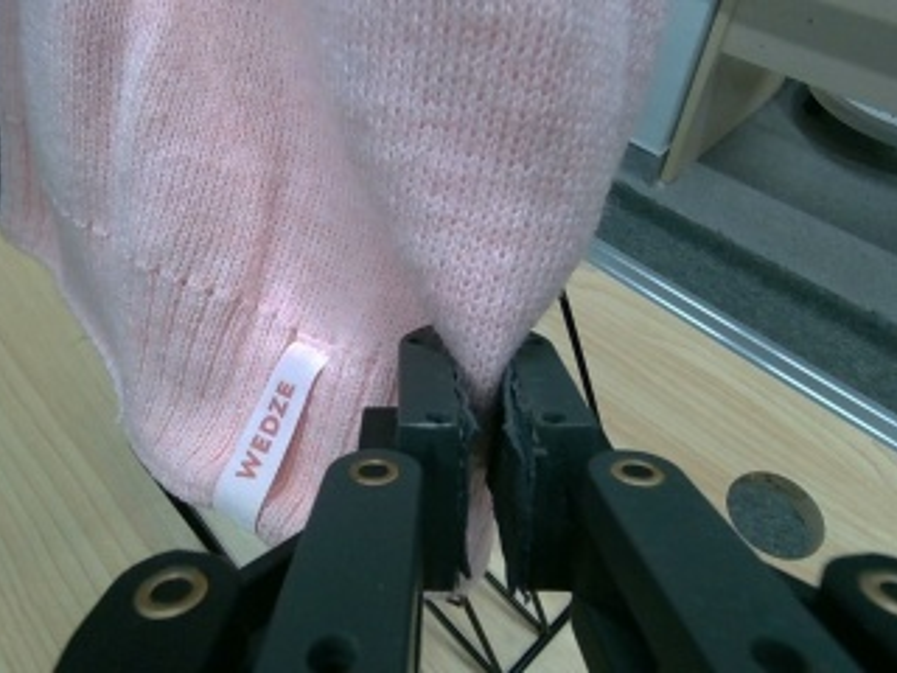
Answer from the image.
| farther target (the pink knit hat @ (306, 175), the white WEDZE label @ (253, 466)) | The white WEDZE label |
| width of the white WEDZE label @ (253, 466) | 1.0 cm |
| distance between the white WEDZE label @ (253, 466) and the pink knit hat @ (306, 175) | 6.7 cm |
